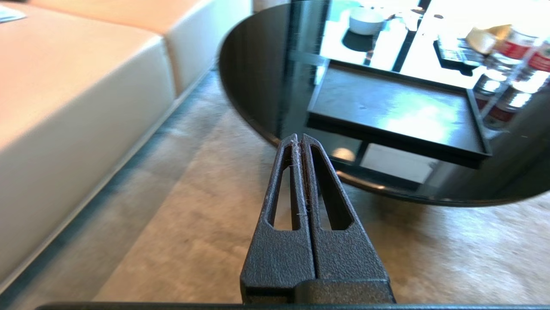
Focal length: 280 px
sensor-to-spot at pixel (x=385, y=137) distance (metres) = 0.57
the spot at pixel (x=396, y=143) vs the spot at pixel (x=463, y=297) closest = spot at pixel (x=396, y=143)
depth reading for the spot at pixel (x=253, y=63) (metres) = 0.74
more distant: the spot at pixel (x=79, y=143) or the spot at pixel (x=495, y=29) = spot at pixel (x=495, y=29)
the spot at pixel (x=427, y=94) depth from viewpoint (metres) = 0.67
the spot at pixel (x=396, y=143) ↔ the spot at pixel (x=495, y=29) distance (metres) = 0.62
